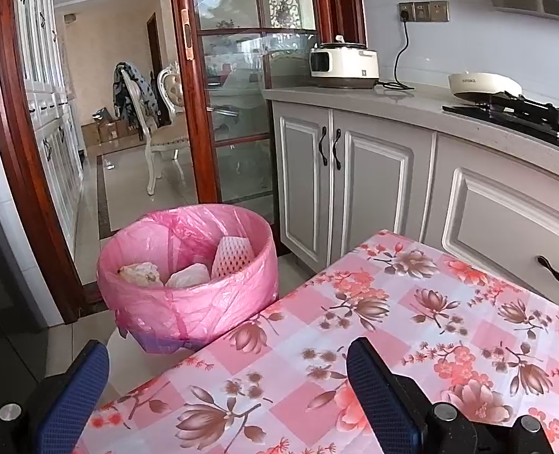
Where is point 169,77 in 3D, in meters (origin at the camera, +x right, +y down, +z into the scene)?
(-1.123, -1.650, 3.196)

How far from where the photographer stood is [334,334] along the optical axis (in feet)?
1.199

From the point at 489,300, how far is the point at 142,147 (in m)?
4.525

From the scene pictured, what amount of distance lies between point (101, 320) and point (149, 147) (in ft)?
5.140

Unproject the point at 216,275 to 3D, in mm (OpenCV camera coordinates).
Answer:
(-92, 71, 474)

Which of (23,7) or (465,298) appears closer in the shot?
(465,298)

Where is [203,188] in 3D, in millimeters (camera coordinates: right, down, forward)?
(-324, -171, 1405)

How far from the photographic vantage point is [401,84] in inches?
49.30

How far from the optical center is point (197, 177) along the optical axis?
54.55 inches

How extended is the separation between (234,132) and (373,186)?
763 mm

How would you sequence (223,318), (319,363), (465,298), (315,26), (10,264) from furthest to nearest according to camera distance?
(315,26) → (10,264) → (465,298) → (223,318) → (319,363)

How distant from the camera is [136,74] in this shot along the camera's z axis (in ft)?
7.360

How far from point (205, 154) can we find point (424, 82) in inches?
38.74

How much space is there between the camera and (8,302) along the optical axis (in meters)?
0.809

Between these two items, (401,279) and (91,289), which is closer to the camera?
(401,279)

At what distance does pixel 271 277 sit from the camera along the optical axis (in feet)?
1.363

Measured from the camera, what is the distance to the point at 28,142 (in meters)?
0.957

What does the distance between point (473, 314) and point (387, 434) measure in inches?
15.15

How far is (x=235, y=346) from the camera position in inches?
13.86

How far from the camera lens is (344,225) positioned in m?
1.079

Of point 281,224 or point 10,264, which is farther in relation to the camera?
point 281,224

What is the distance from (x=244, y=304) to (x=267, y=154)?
1265 millimetres

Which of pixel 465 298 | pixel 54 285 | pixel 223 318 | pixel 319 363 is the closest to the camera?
pixel 319 363
